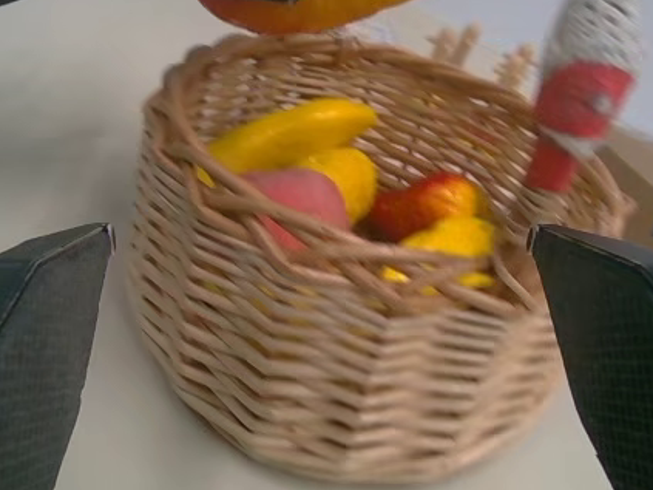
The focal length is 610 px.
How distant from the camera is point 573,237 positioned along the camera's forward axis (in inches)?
3.67

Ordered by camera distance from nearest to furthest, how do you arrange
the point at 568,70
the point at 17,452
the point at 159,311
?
the point at 17,452
the point at 568,70
the point at 159,311

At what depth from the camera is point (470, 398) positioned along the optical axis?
0.19 meters

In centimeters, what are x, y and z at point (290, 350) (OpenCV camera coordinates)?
(-1.1, 3.1, 18.1)

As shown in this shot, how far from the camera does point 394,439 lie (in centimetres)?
19.2

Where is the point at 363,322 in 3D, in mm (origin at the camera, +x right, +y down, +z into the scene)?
(10, 21, 169)

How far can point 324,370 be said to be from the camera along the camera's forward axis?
0.594ft

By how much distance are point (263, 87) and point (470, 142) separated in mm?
117

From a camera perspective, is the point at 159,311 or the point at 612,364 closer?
the point at 612,364

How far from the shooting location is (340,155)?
31.4cm

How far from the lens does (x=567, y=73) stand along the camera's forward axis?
0.508ft

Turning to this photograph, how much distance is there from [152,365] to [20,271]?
17.6 centimetres

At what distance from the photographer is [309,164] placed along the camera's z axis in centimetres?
29.9

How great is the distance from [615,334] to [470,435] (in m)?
0.14

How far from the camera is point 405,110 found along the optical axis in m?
0.34

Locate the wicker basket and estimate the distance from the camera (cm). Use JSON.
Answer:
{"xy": [343, 367], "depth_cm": 17.8}

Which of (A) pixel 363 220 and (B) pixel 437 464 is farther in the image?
(A) pixel 363 220

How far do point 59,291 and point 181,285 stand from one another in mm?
114
